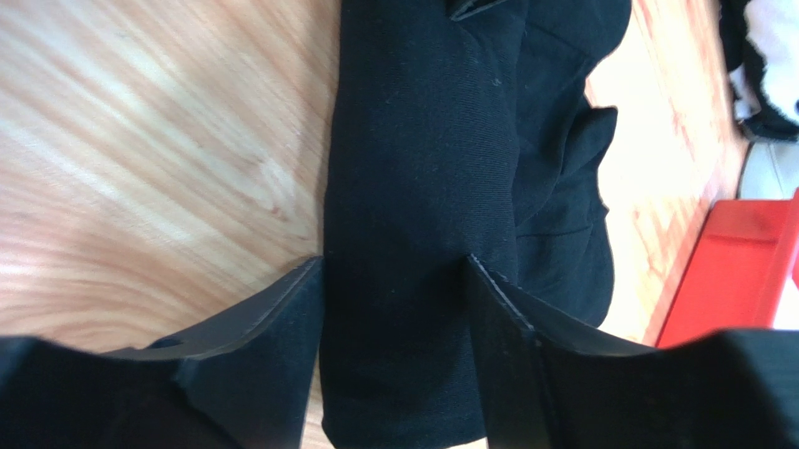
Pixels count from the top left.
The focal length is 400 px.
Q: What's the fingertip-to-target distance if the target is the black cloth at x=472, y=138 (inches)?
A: 2.2 inches.
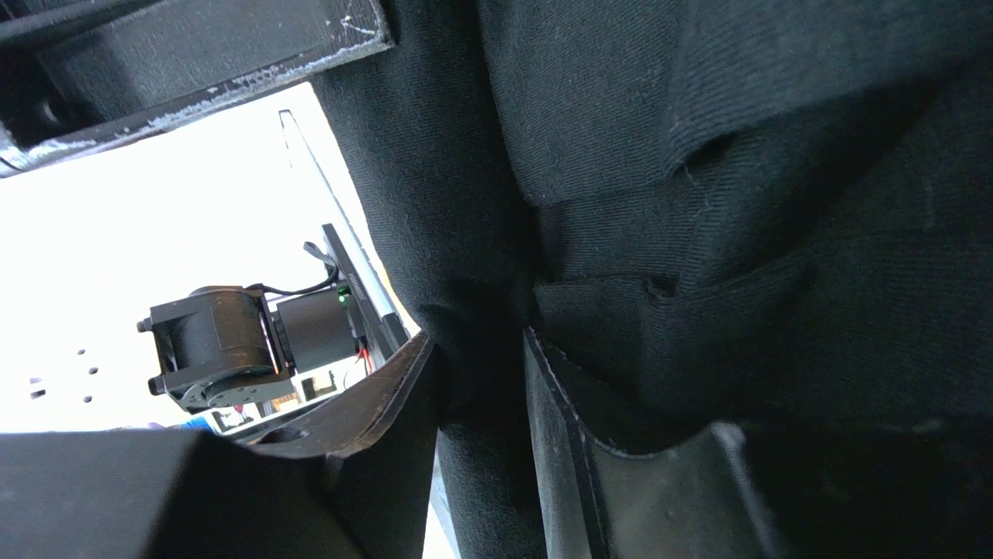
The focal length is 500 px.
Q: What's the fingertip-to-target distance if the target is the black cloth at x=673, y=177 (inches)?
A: 3.1 inches.
